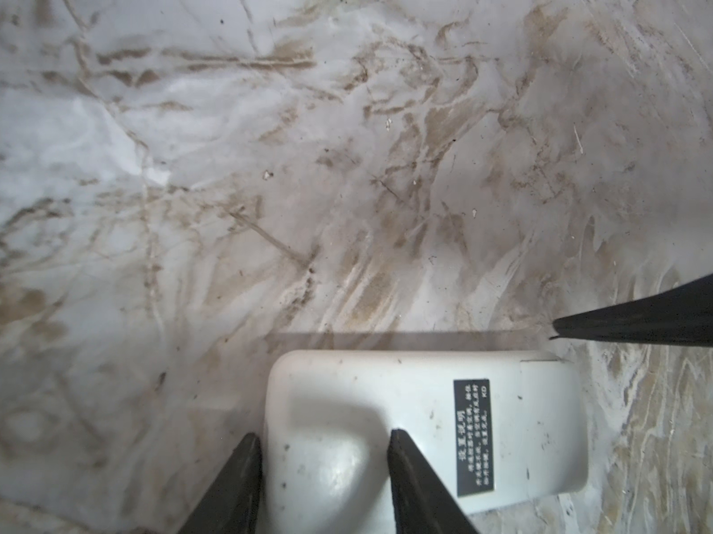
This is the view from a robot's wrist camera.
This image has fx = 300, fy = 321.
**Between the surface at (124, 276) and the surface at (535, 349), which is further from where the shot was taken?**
surface at (535, 349)

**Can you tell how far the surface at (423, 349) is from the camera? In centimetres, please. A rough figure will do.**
13

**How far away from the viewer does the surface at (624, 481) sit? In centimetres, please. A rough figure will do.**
18

